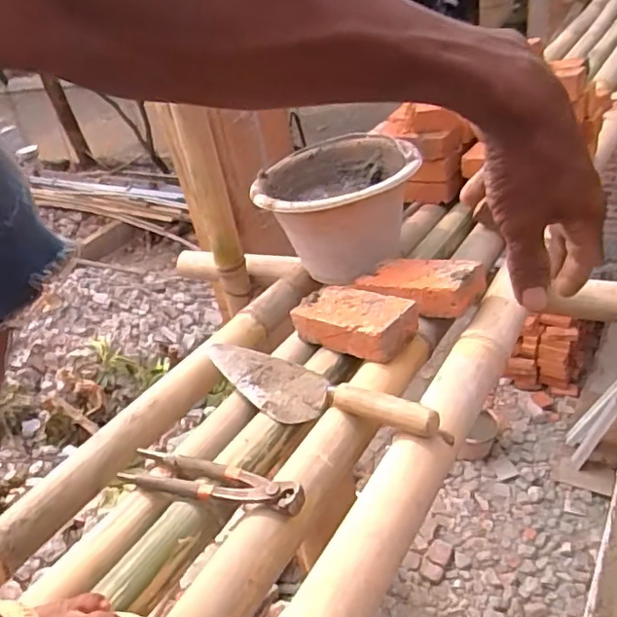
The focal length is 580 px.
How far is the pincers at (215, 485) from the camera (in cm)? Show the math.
Edges: (117, 473), (301, 506)
Actual size ≈ 19.1 cm
Size in the image = √((301 − 117)² + (506 − 473)²) = 187 px
Depth = focal length × actual size / size in the image = 580 × 19.1 / 187 = 59.2 cm
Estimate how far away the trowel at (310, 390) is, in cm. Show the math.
Edges: (208, 357), (443, 434)
Actual size ≈ 28.7 cm
Size in the image = √((443 − 208)² + (434 − 357)²) = 247 px
Depth = focal length × actual size / size in the image = 580 × 28.7 / 247 = 67.4 cm
